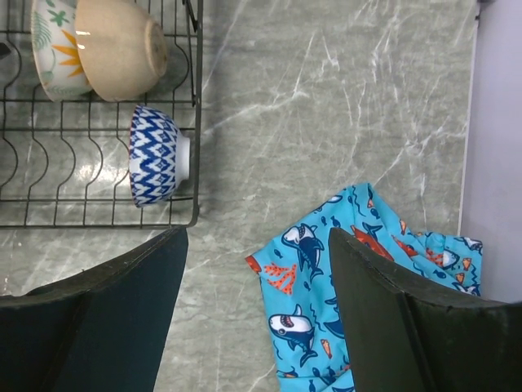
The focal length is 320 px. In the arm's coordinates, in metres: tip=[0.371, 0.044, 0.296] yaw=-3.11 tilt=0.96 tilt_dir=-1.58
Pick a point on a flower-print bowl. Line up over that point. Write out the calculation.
Flower-print bowl: at (62, 77)
Going straight down, the gripper lands at: (254, 225)
Error right in the picture: about -0.206 m
Error up in the picture: about 0.160 m
Picture right, in the arm's axes = (cos(yaw), sin(yaw)) = (cos(-3.11), sin(-3.11)) = (-1.000, -0.032)
Picture up, in the arm's axes = (-sin(yaw), cos(yaw)) = (0.032, -1.000)
Move = error right * picture right + error up * picture up = -0.206 * (-1.000, -0.032) + 0.160 * (0.032, -1.000) = (0.211, -0.153) m
Goal = tip + move = (0.371, 0.044) + (0.211, -0.153) = (0.582, -0.109) m
Length of the move = sqrt(0.211^2 + (-0.153)^2) = 0.261 m
Lined up already (within 0.02 m)? 0.261 >= 0.02, so no
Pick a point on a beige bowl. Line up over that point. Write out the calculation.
Beige bowl: at (122, 45)
Going straight down, the gripper lands at: (254, 225)
Error right in the picture: about -0.137 m
Error up in the picture: about 0.186 m
Picture right, in the arm's axes = (cos(yaw), sin(yaw)) = (cos(-3.11), sin(-3.11)) = (-1.000, -0.032)
Picture up, in the arm's axes = (-sin(yaw), cos(yaw)) = (0.032, -1.000)
Move = error right * picture right + error up * picture up = -0.137 * (-1.000, -0.032) + 0.186 * (0.032, -1.000) = (0.143, -0.182) m
Goal = tip + move = (0.371, 0.044) + (0.143, -0.182) = (0.514, -0.138) m
Length of the move = sqrt(0.143^2 + (-0.182)^2) = 0.231 m
Lined up already (within 0.02 m)? 0.231 >= 0.02, so no
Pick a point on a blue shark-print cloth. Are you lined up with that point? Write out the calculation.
Blue shark-print cloth: at (292, 265)
Going straight down, the gripper lands at: (254, 225)
Error right in the picture: about 0.047 m
Error up in the picture: about -0.046 m
Picture right, in the arm's axes = (cos(yaw), sin(yaw)) = (cos(-3.11), sin(-3.11)) = (-1.000, -0.032)
Picture up, in the arm's axes = (-sin(yaw), cos(yaw)) = (0.032, -1.000)
Move = error right * picture right + error up * picture up = 0.047 * (-1.000, -0.032) + (-0.046) * (0.032, -1.000) = (-0.048, 0.044) m
Goal = tip + move = (0.371, 0.044) + (-0.048, 0.044) = (0.323, 0.088) m
Length of the move = sqrt((-0.048)^2 + 0.044^2) = 0.065 m
Lined up (within 0.02 m)? 0.065 >= 0.02, so no
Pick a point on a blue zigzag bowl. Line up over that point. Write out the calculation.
Blue zigzag bowl: at (158, 150)
Going straight down, the gripper lands at: (254, 225)
Error right in the picture: about -0.097 m
Error up in the picture: about 0.077 m
Picture right, in the arm's axes = (cos(yaw), sin(yaw)) = (cos(-3.11), sin(-3.11)) = (-1.000, -0.032)
Picture up, in the arm's axes = (-sin(yaw), cos(yaw)) = (0.032, -1.000)
Move = error right * picture right + error up * picture up = -0.097 * (-1.000, -0.032) + 0.077 * (0.032, -1.000) = (0.099, -0.074) m
Goal = tip + move = (0.371, 0.044) + (0.099, -0.074) = (0.470, -0.030) m
Length of the move = sqrt(0.099^2 + (-0.074)^2) = 0.124 m
Lined up already (within 0.02 m)? 0.124 >= 0.02, so no
